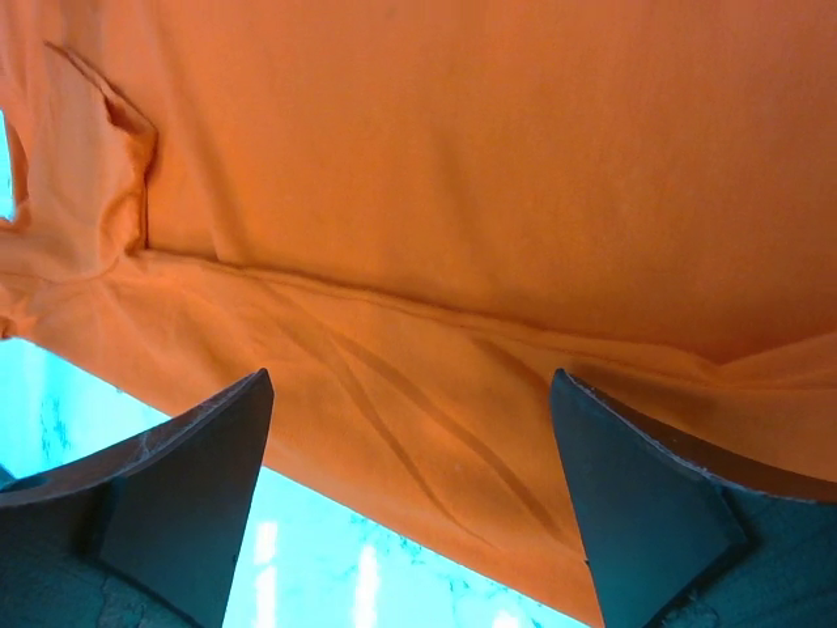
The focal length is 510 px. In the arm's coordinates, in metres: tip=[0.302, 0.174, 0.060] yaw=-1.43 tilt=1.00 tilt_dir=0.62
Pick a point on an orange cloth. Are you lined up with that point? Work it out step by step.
Orange cloth: pixel (413, 208)
Where the gripper would land if it went straight down: (471, 372)
Gap right in the image ≈ -0.028 m
Gap up in the image ≈ 0.060 m
Image right, in the arm's axes = (cos(yaw), sin(yaw)) = (cos(-1.43), sin(-1.43)) = (0.140, -0.990)
Image up, in the arm's axes = (-sin(yaw), cos(yaw)) = (0.990, 0.140)
Move = gap right · image right + gap up · image up = -0.028 · (0.140, -0.990) + 0.060 · (0.990, 0.140) = (0.055, 0.036) m
Target = tip + move = (0.302, 0.174) + (0.055, 0.036) = (0.357, 0.210) m
Length of the move = √(0.055² + 0.036²) = 0.066 m
Lined up (within 0.02 m)? 0.066 ≥ 0.02, so no
